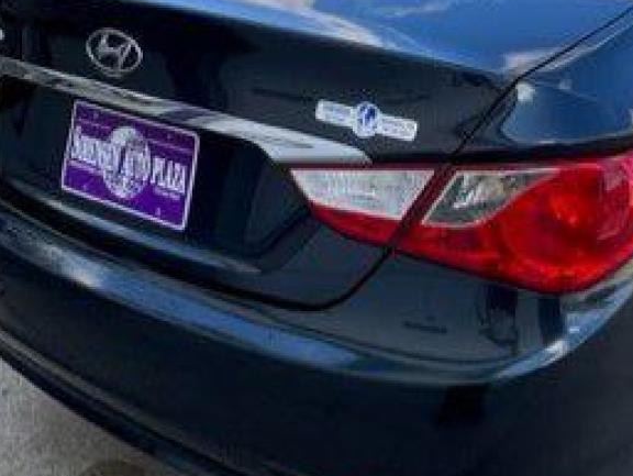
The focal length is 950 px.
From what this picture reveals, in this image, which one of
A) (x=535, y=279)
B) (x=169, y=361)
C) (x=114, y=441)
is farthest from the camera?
(x=114, y=441)

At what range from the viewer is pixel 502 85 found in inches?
54.0

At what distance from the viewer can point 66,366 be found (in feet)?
6.28

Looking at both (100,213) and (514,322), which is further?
(100,213)

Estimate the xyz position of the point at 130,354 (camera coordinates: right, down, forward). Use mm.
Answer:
(-324, 203, 1739)

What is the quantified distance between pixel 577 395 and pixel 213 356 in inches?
23.3

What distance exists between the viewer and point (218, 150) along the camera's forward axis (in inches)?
62.4

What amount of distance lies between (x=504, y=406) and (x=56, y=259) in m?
0.91

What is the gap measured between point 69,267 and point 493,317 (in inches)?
32.8

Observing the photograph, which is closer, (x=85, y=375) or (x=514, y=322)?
(x=514, y=322)

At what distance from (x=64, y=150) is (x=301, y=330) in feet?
2.11

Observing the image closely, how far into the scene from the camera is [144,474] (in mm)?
2393

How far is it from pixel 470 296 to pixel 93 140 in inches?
31.0

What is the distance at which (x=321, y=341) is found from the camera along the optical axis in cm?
149

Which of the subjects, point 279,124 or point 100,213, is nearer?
point 279,124

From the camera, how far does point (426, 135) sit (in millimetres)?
1382

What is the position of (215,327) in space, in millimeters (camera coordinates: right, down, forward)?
(-161, 144, 1597)

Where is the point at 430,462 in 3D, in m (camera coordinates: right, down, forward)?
(0.18, 0.34, 1.46)

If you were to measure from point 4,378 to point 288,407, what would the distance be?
1.51 metres

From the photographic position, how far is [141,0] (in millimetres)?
1717

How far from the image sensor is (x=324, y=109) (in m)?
1.46

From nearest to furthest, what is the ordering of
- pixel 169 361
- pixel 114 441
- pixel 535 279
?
pixel 535 279 < pixel 169 361 < pixel 114 441

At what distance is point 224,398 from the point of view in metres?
1.62
